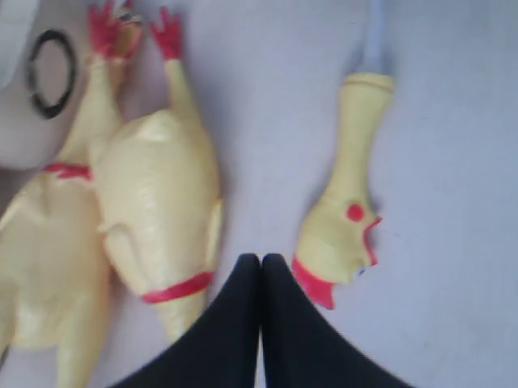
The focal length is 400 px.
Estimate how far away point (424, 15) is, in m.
0.322
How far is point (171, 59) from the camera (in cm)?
33.2
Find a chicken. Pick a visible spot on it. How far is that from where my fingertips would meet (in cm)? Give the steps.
Where the fingertips would meet: at (263, 281), depth: about 12.0 cm
Chicken: at (154, 162), depth: about 25.1 cm
Forward = object depth - fingertip depth = 25.1 - 12.0 = 13.1 cm
Right of the fingertips: about -6.7 cm
Down from the fingertips: about -4.0 cm
Distance = sqrt(forward^2 + right^2 + down^2) = sqrt(13.1^2 + (-6.7)^2 + (-4.0)^2) = 15.2 cm
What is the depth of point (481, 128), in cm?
30.0
